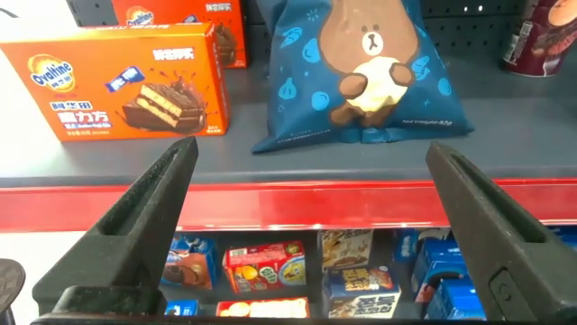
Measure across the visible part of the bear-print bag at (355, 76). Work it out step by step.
Physical span ≈ 15.5 cm
Edge pixels: (270, 76), (446, 76)
Apparent span = 446 - 270 = 176 px
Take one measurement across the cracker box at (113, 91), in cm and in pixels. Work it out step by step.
Physical span ≈ 10.3 cm
Edge pixels: (112, 26), (115, 139)
Apparent span = sqrt((115 - 112)^2 + (139 - 26)^2) = 113 px
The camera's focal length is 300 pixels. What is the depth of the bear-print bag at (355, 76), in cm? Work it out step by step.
Distance from the camera = focal length * physical span / apparent span = 300 * 15.5 / 176 = 26.4 cm
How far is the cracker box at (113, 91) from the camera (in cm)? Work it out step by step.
Distance from the camera = focal length * physical span / apparent span = 300 * 10.3 / 113 = 27.3 cm
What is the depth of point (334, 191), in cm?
24.2
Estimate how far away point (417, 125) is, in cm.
26.6
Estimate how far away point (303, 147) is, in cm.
27.2
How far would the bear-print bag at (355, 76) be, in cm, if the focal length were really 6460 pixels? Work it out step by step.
Distance from the camera = focal length * physical span / apparent span = 6460 * 15.5 / 176 = 568.9 cm
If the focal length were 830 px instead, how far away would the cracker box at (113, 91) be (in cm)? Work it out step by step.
Distance from the camera = focal length * physical span / apparent span = 830 * 10.3 / 113 = 75.7 cm
